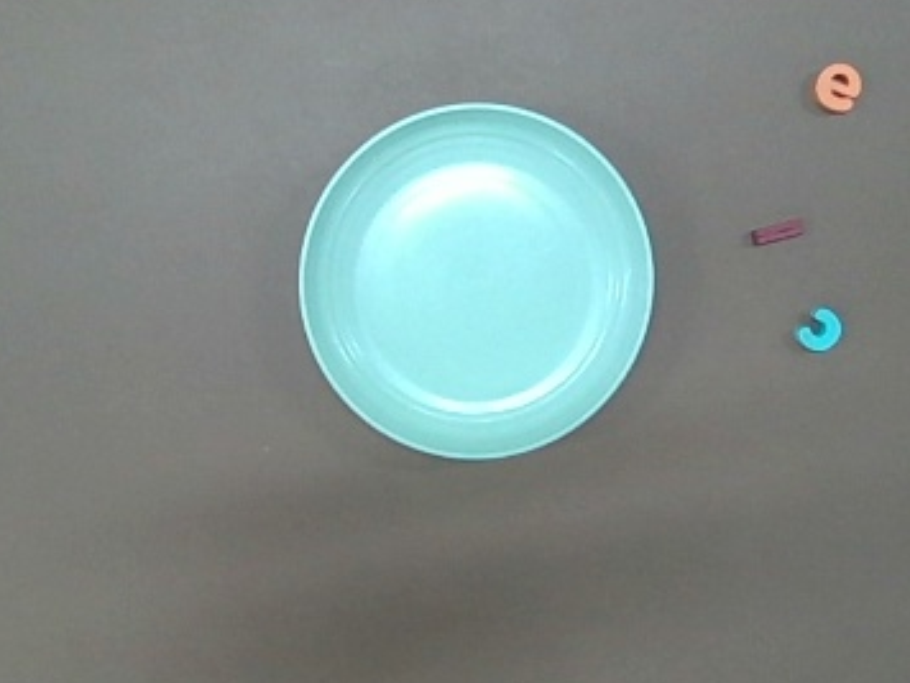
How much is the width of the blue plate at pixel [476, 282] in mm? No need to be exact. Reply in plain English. 196 millimetres
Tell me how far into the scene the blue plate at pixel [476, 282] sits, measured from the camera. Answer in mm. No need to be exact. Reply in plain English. About 572 millimetres.
